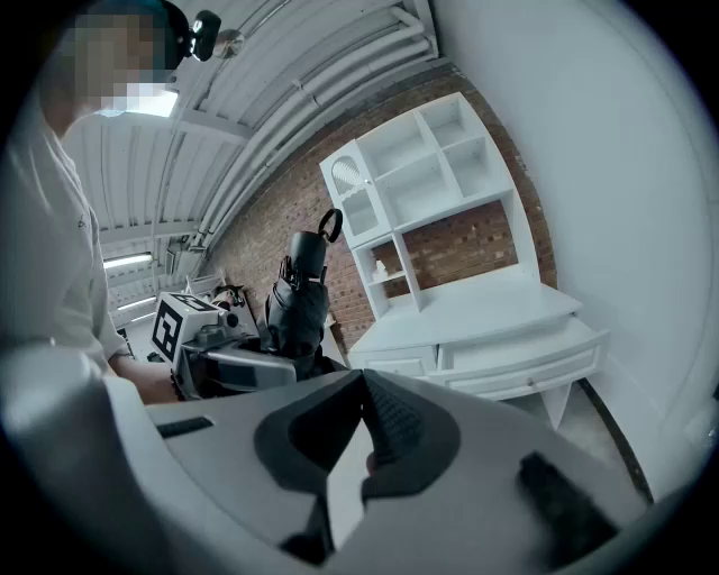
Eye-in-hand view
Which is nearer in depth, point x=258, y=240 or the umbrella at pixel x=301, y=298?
the umbrella at pixel x=301, y=298
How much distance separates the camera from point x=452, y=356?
65.7 centimeters
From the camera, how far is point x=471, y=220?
103.0 centimeters
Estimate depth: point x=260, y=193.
186.4 centimeters
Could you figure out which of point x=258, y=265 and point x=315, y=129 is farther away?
point x=258, y=265
